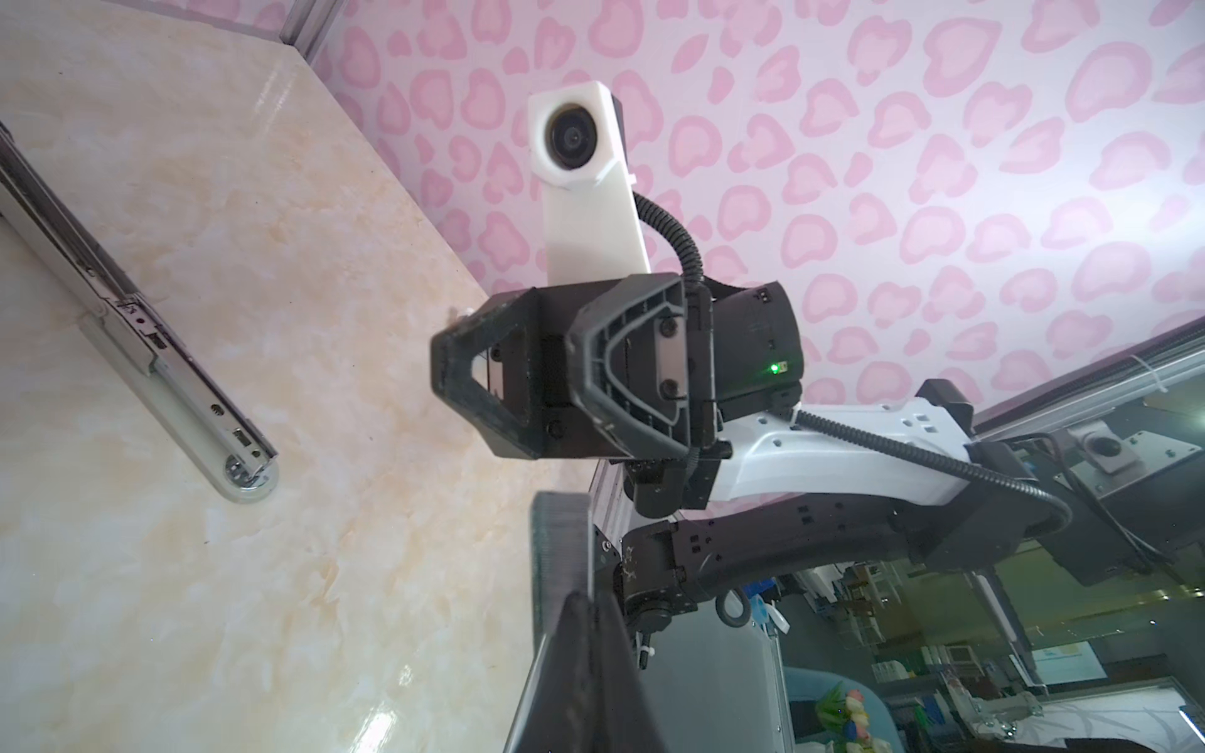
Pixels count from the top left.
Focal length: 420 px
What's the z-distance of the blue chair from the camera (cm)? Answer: ~133 cm
